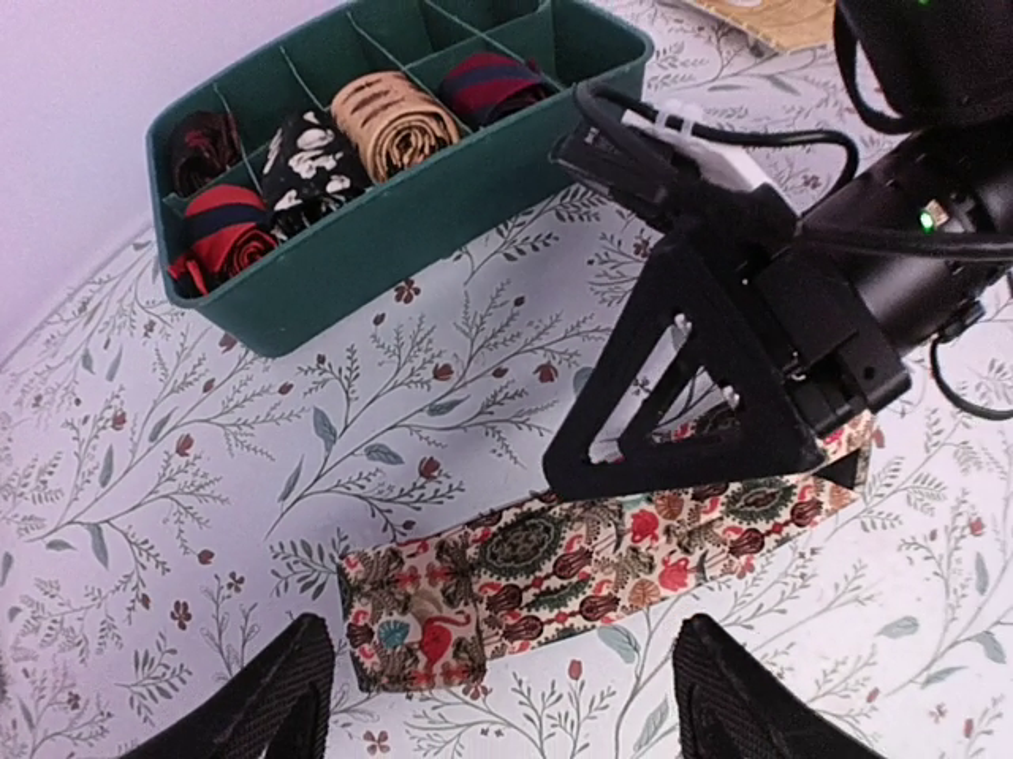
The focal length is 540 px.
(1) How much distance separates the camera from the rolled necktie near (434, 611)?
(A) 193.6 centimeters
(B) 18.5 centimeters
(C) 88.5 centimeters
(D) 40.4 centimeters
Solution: B
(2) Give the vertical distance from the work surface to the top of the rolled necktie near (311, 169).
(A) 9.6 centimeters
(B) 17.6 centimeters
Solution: A
